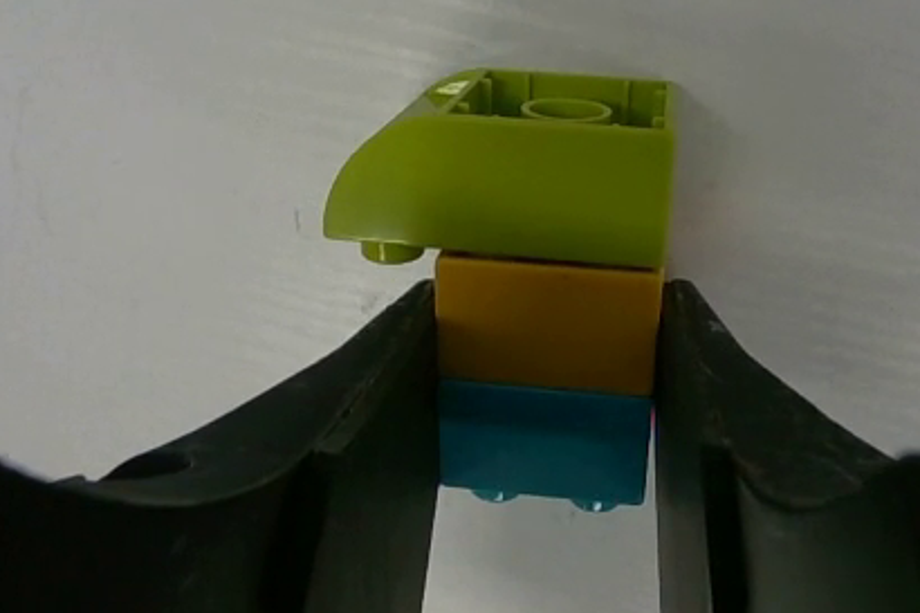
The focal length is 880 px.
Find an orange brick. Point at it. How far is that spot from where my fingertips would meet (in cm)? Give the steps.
Where the fingertips would meet: pixel (541, 303), depth ≈ 14.9 cm
Orange brick: pixel (530, 324), depth ≈ 12.2 cm
Ahead = object depth − fingertip depth = 12.2 − 14.9 = -2.7 cm
Right of the fingertips ≈ -0.1 cm
Down from the fingertips ≈ 0.0 cm
Distance = √(ahead² + right² + down²) = √((-2.7)² + (-0.1)² + 0.0²) = 2.7 cm
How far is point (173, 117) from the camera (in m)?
0.155
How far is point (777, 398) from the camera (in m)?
0.094
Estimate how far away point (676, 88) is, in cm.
13.9
